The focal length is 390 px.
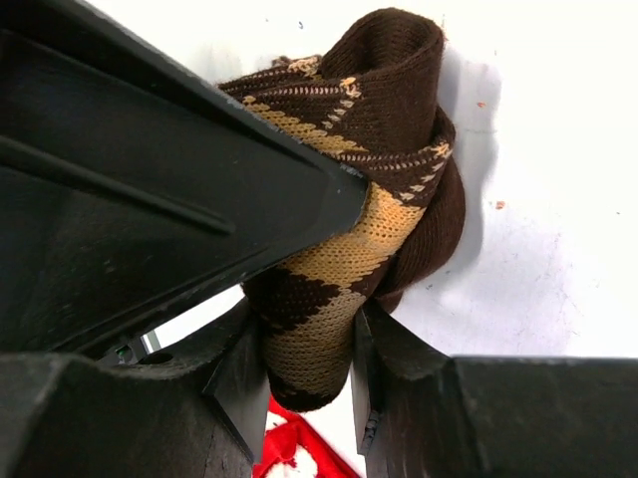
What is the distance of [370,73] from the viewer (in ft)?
0.256

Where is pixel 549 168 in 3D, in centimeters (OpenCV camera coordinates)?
(5.4, -1.7, 9.5)

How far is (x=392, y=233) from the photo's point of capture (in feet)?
0.312

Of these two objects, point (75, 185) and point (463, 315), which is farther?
point (463, 315)

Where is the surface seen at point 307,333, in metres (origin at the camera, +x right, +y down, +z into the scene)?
(-0.005, 0.025, 0.103)

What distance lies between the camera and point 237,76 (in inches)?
5.38

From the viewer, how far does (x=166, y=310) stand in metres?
0.070

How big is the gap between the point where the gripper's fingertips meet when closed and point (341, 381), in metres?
0.042

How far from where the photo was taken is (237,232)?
0.249 ft

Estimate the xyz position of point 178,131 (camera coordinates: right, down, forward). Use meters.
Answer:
(-0.026, -0.018, 0.067)

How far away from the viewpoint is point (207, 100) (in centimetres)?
6.6

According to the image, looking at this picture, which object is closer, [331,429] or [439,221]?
[439,221]

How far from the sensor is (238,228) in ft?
0.248

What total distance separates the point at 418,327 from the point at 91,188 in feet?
0.384

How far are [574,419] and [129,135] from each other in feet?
0.225

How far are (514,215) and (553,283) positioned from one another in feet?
0.074

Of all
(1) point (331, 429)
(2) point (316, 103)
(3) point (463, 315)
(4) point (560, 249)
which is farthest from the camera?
(1) point (331, 429)

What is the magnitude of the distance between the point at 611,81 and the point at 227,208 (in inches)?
3.25

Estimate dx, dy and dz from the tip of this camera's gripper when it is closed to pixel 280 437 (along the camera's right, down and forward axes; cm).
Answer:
(-2.3, 10.3, 8.7)

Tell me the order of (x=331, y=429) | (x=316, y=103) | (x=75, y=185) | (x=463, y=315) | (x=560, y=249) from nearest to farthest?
(x=75, y=185) → (x=316, y=103) → (x=560, y=249) → (x=463, y=315) → (x=331, y=429)

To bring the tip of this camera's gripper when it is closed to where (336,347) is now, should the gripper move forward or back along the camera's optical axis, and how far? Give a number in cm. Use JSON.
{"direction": "back", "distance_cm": 4.1}

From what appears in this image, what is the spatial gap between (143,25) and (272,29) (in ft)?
0.216

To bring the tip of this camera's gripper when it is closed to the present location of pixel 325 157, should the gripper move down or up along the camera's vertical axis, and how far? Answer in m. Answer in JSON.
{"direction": "up", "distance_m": 0.035}

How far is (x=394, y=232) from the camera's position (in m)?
0.095

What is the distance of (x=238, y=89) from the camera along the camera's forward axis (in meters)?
0.092

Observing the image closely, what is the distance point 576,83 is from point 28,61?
3.97 inches

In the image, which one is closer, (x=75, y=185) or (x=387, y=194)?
(x=75, y=185)
